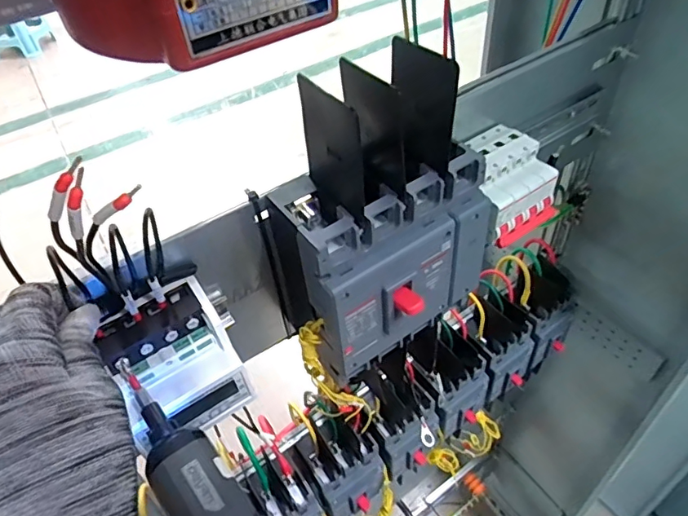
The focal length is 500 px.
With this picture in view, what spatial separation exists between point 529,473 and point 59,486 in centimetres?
115.6

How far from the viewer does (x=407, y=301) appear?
1.150ft

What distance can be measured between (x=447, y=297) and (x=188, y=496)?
9.47 inches

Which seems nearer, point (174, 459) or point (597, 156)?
point (174, 459)

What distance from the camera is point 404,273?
1.135ft

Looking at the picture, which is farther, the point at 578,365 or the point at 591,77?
the point at 578,365

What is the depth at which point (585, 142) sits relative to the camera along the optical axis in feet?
1.901

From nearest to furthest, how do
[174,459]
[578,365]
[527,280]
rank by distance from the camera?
1. [174,459]
2. [527,280]
3. [578,365]

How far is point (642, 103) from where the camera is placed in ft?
1.743

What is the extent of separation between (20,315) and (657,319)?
2.373 ft

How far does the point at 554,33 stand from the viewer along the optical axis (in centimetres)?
48.2

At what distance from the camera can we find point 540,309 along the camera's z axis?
669 millimetres

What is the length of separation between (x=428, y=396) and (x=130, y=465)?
0.420 m

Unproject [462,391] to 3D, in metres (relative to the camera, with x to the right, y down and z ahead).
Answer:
(0.142, 0.159, 0.622)

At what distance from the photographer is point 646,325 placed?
69.6cm

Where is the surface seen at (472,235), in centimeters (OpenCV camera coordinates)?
(9.6, -1.8, 37.5)

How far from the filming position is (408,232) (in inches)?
13.38

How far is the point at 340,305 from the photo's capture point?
325 mm

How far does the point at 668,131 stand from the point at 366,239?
402 millimetres

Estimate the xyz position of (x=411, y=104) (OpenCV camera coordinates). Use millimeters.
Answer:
(45, -103, 330)

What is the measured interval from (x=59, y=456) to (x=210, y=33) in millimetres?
183

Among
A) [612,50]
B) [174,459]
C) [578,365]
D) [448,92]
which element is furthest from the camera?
[578,365]

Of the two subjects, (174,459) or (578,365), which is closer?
(174,459)
